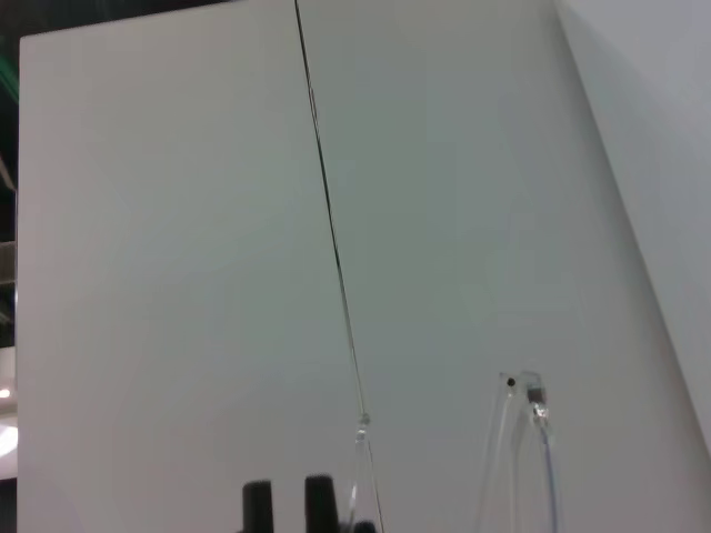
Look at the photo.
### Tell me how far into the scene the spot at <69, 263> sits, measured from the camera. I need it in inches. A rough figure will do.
The depth is 33in.

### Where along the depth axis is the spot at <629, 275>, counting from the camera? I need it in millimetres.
Approximately 833mm.

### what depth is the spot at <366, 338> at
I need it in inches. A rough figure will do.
The camera is 32in from the spot at <366, 338>.

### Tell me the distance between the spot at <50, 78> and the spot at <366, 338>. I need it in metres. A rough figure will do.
Just about 0.56m.

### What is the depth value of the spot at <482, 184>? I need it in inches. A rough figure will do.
Roughly 34in from the viewpoint.

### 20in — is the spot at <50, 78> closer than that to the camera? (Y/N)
N

